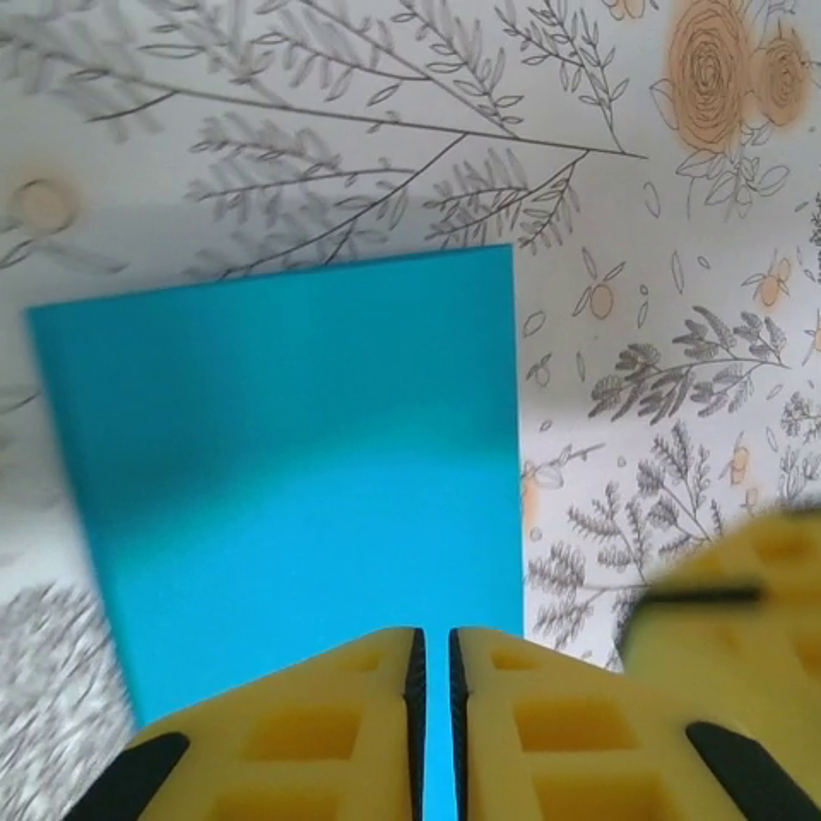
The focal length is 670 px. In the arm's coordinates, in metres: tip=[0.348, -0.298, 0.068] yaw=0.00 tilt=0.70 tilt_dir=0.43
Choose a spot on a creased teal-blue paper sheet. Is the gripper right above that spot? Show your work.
Creased teal-blue paper sheet: pixel (291, 443)
Where the gripper would land: (298, 560)
Error right in the picture ≈ 0.000 m
Error up in the picture ≈ 0.023 m
Picture right, in the arm's axes = (cos(yaw), sin(yaw)) = (cos(0.00), sin(0.00)) = (1.000, 0.000)
Picture up, in the arm's axes = (-sin(yaw), cos(yaw)) = (0.000, 1.000)
Move = error right * picture right + error up * picture up = 0.000 * (1.000, 0.000) + 0.023 * (0.000, 1.000) = (0.000, 0.023) m
Goal = tip + move = (0.348, -0.298) + (0.000, 0.023) = (0.348, -0.275) m
Distance to move = sqrt(0.000^2 + 0.023^2) = 0.023 m
Lined up (within 0.02 m)? 0.023 >= 0.02, so no
